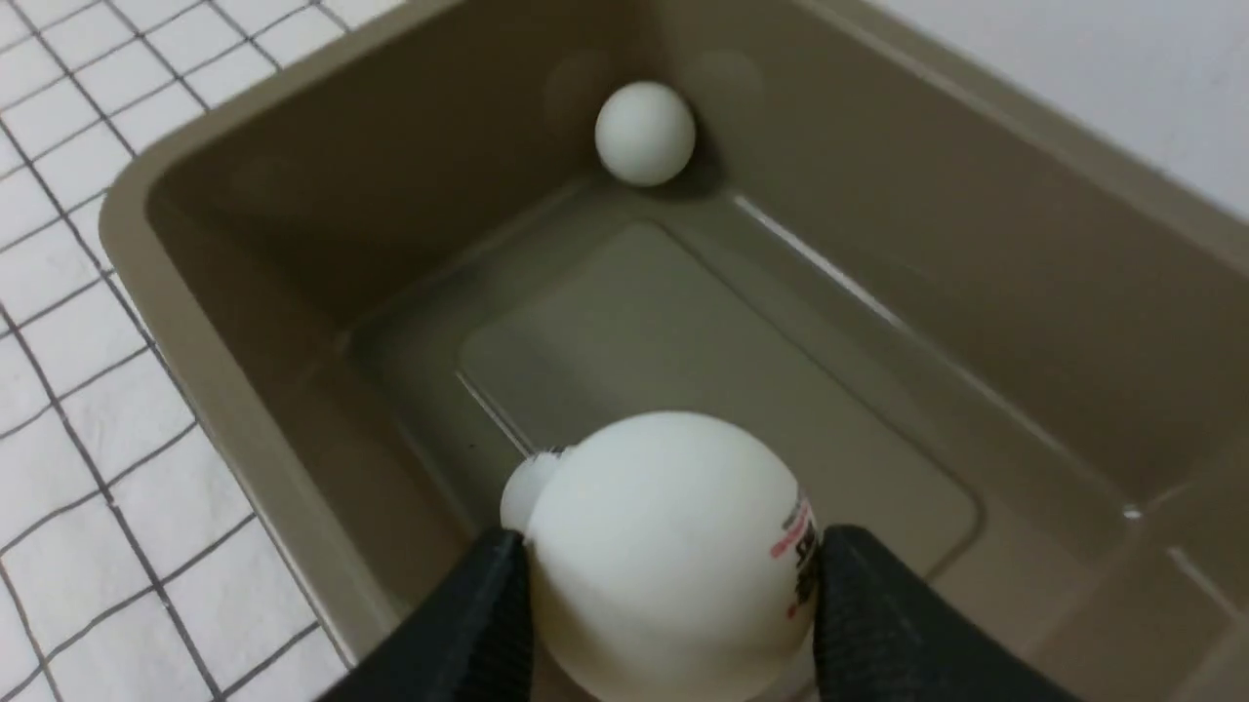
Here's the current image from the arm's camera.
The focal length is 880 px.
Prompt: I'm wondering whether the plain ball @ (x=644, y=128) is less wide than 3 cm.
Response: no

